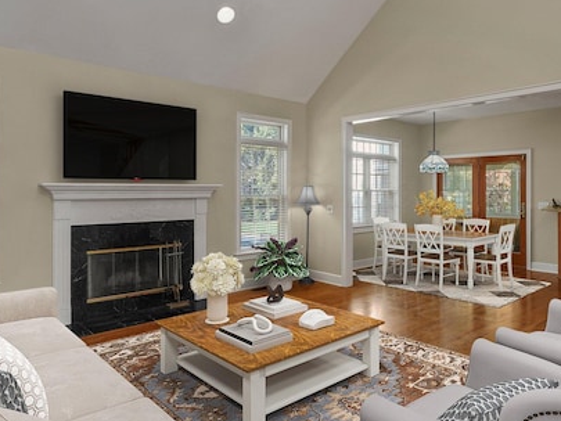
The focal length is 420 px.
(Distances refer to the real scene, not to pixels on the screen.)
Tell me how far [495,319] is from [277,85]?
4.15 m

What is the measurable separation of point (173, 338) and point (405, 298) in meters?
3.28

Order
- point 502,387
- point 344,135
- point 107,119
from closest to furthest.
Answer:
point 502,387, point 107,119, point 344,135

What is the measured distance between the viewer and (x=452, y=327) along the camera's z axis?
4193 mm

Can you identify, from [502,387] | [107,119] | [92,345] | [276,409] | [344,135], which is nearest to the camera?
[502,387]

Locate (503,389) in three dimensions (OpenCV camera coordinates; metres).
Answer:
(0.76, 0.61, 1.38)

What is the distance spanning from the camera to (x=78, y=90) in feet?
15.4

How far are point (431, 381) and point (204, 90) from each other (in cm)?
432

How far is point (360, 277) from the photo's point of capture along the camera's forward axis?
681 centimetres

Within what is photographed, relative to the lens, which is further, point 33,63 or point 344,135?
point 344,135

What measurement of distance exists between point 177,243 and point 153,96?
180 cm

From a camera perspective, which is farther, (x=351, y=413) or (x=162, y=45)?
(x=162, y=45)

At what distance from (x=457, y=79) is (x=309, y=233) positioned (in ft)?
10.4

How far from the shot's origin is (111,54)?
4711 mm

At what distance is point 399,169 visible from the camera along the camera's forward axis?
8.59 meters

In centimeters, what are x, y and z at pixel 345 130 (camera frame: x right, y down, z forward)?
(97, -117, 606)

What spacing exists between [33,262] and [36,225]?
14.6 inches

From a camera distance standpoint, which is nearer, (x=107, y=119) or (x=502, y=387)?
(x=502, y=387)

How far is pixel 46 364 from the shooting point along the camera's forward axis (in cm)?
246

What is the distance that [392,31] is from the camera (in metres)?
5.31

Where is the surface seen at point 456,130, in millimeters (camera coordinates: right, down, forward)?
(3664, -1658, 8348)

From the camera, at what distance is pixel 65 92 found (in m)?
4.49

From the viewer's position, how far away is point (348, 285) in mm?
6164
